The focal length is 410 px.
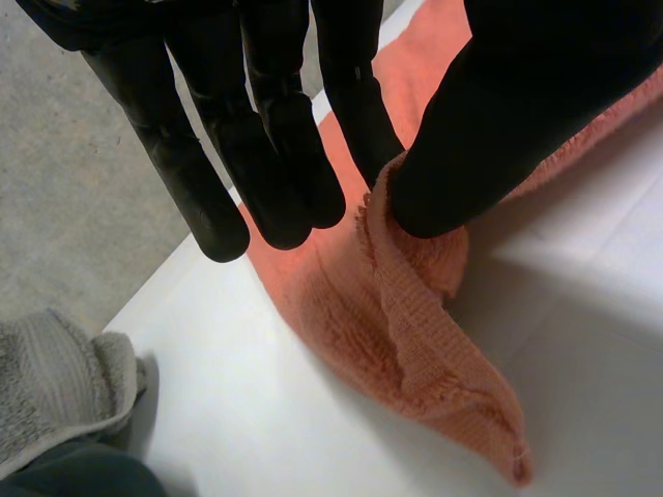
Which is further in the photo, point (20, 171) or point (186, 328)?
point (20, 171)

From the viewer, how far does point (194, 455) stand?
0.693 ft

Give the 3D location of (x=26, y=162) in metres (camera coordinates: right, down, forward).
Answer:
(-0.384, -0.113, 0.506)

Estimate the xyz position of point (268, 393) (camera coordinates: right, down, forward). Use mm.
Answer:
(-32, 71, 203)

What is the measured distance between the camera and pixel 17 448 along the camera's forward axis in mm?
188

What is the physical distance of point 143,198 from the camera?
0.570 metres

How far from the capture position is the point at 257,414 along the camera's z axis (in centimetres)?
19.8

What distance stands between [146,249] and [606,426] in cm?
59.0

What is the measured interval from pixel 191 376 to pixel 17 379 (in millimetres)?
95

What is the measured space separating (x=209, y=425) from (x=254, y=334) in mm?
56

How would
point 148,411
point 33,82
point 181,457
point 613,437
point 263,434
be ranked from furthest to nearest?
point 33,82 > point 148,411 > point 181,457 > point 263,434 > point 613,437

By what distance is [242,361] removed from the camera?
0.782 ft

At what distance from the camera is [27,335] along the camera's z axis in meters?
0.244

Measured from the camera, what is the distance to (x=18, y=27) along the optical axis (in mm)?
472

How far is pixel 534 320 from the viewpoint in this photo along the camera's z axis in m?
0.145

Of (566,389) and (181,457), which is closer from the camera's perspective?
(566,389)

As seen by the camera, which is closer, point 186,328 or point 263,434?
point 263,434

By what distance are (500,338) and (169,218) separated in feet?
1.771

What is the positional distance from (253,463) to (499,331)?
0.120m

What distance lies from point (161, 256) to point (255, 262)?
14.06 inches

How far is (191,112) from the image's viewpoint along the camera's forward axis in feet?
1.855

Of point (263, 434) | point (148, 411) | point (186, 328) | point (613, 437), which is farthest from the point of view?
point (186, 328)

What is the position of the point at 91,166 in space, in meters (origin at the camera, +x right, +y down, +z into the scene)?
(-0.319, -0.114, 0.535)
